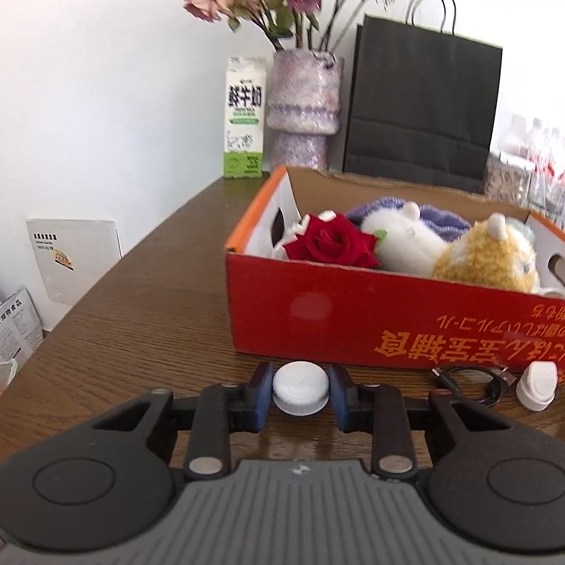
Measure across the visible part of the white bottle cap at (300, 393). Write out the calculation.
Physical span ≈ 2.4 cm
Opposite edges: (300, 361), (300, 416)
Span in pixels = 416 - 361 = 55 px
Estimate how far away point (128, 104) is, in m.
0.594
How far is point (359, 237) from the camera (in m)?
0.204
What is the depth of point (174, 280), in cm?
27.2
